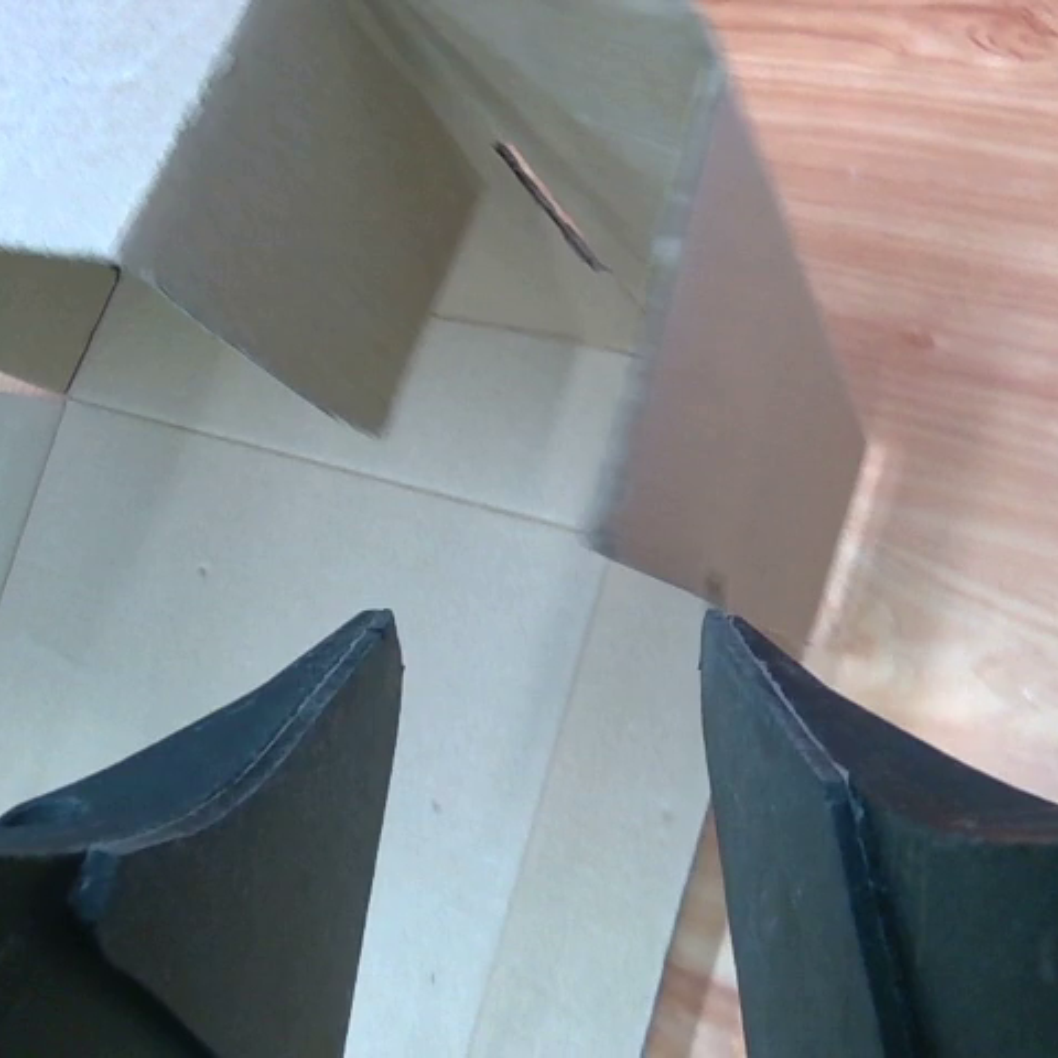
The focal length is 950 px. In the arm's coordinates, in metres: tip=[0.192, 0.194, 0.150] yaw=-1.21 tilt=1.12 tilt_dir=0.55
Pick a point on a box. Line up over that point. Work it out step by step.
Box: pixel (514, 406)
Going straight down, the gripper lands at: (705, 676)
Offset right in the image ≈ -0.061 m
Offset up in the image ≈ 0.090 m
Image right, in the arm's axes = (cos(yaw), sin(yaw)) = (cos(-1.21), sin(-1.21)) = (0.353, -0.936)
Image up, in the arm's axes = (-sin(yaw), cos(yaw)) = (0.936, 0.353)
Move = offset right · image right + offset up · image up = -0.061 · (0.353, -0.936) + 0.090 · (0.936, 0.353) = (0.063, 0.089) m
New position = tip + move = (0.192, 0.194) + (0.063, 0.089) = (0.255, 0.283) m
Distance to move = √(0.063² + 0.089²) = 0.109 m
Lined up to begin with (within 0.02 m)? 0.109 ≥ 0.02, so no
